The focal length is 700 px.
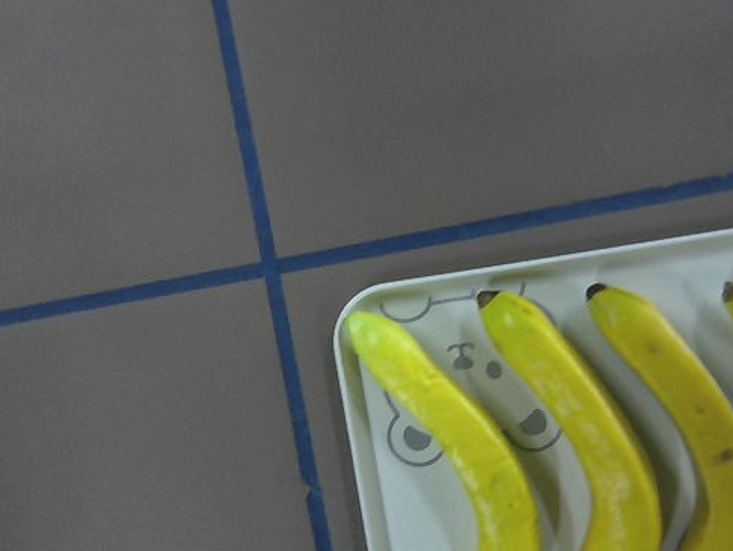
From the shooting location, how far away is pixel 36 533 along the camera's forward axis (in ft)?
1.45

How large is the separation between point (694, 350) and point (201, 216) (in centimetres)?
30.1

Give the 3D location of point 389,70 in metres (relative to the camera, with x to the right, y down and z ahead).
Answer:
(0.014, -0.122, 0.421)

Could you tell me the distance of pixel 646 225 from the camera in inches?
15.77

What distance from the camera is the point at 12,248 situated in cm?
44.9

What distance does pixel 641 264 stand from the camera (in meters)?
0.40

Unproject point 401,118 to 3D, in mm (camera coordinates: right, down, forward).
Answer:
(21, -93, 419)

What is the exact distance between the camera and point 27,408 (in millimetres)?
445

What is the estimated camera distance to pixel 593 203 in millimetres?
405

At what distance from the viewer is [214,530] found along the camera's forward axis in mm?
428

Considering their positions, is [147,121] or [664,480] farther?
[147,121]

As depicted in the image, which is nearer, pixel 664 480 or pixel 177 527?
pixel 664 480

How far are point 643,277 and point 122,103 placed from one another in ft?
1.09

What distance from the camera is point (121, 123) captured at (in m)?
0.44

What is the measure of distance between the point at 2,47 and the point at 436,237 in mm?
303

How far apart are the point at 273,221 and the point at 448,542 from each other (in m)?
0.22

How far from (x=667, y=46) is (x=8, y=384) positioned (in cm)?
44.9

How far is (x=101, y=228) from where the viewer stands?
442mm

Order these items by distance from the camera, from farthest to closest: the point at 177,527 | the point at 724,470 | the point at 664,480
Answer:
the point at 177,527, the point at 664,480, the point at 724,470

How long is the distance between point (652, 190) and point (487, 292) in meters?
0.11

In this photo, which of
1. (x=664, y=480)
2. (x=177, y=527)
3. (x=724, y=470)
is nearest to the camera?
(x=724, y=470)

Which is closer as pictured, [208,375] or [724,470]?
[724,470]

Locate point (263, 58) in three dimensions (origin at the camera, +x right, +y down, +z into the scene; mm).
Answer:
(-63, -132, 431)
